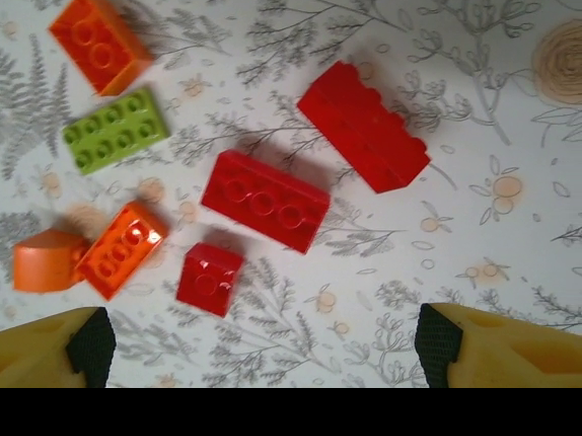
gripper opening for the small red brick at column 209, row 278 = 30 mm.
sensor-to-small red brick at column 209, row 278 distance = 224 mm.
